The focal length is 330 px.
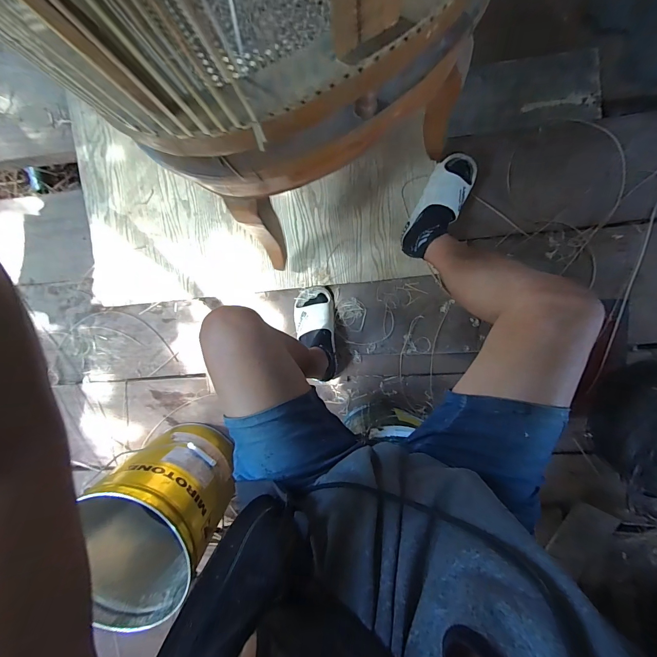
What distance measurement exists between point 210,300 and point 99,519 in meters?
0.583

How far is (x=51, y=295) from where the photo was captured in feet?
3.155

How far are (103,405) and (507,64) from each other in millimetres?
1367

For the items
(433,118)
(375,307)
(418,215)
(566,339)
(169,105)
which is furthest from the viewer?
(375,307)

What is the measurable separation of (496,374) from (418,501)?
22.8 cm

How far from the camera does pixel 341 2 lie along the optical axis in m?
0.262

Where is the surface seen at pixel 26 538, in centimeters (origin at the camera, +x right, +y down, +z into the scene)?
(-14.3, 9.9, 15.8)

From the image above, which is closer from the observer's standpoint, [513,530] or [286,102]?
[513,530]

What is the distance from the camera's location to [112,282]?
3.120ft

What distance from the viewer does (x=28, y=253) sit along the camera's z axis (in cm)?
96.3

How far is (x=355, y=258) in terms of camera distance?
0.875 m

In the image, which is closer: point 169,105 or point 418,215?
point 169,105

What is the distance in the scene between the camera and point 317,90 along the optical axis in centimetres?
32.9

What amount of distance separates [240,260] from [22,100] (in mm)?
734

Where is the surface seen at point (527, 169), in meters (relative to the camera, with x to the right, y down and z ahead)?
(0.482, -0.384, 0.807)

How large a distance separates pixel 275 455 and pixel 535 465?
1.159 ft

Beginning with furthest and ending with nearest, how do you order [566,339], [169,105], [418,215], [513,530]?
[418,215] > [566,339] > [169,105] > [513,530]

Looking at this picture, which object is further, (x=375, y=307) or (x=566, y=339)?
(x=375, y=307)

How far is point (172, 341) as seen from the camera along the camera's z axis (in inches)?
37.43

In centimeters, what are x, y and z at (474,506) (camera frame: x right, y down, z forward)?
(13.5, 16.6, 31.0)

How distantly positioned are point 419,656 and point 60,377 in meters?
1.161

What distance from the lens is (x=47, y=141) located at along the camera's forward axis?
904mm

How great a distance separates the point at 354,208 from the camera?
0.859 meters
